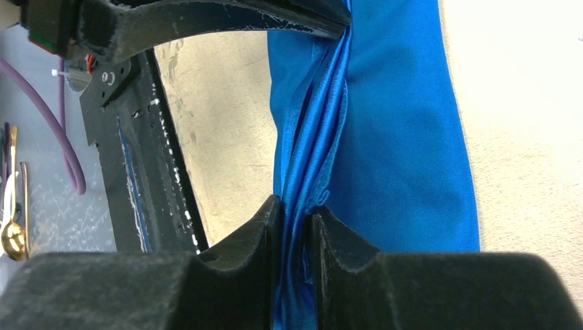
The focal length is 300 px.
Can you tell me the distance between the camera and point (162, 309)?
30 mm

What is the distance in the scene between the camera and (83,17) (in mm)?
77

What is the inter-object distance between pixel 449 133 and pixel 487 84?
0.086ft

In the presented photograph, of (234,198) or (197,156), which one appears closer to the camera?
(234,198)

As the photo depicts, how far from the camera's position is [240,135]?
0.212 metres

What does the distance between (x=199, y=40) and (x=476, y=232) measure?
0.234m

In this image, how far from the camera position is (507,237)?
124 millimetres

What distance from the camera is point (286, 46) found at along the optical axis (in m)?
0.179

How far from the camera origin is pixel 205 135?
232 millimetres

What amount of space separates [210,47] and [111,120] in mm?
151

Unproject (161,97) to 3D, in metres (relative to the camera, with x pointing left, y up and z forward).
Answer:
(0.123, 0.066, 0.270)

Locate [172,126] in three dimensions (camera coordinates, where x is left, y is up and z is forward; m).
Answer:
(0.108, 0.038, 0.257)

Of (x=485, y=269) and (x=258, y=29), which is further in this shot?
(x=258, y=29)

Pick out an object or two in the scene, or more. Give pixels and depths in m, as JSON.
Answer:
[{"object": "napkin", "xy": [399, 137], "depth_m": 0.143}]

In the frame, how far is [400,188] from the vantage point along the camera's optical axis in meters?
0.143

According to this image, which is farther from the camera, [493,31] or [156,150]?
[156,150]

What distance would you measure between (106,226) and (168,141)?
12.6 cm

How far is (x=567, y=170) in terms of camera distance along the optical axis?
114 millimetres
